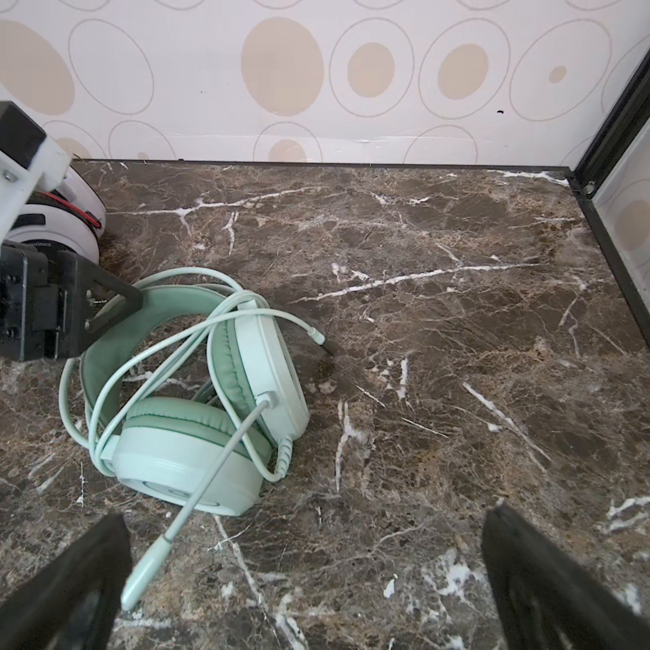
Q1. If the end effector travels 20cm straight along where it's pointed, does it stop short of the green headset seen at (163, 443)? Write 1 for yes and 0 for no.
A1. 0

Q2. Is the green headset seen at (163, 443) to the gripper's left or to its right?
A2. left

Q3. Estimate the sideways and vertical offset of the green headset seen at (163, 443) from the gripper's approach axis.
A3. left: 8.2cm / down: 6.6cm

